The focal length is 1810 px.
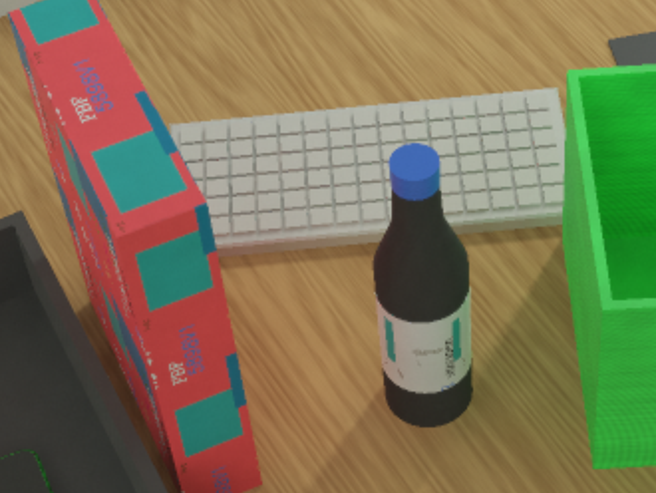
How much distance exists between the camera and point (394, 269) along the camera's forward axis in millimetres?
1107

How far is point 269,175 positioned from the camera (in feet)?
4.44

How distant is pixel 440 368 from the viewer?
3.830 feet

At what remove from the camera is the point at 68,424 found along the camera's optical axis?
1.24 m

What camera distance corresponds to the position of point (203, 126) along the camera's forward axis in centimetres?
139.5

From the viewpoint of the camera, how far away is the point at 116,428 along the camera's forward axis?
114.8 cm

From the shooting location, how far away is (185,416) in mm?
1110

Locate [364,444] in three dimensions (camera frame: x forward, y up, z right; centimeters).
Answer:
(121.2, -13.2, 2.5)

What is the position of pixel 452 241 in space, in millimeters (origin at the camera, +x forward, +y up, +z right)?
(1106, 3, 76)

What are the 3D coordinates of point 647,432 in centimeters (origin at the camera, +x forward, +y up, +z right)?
(115.3, -11.9, 20.4)

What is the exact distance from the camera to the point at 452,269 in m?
1.11

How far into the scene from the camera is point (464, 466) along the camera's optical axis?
1.19 m
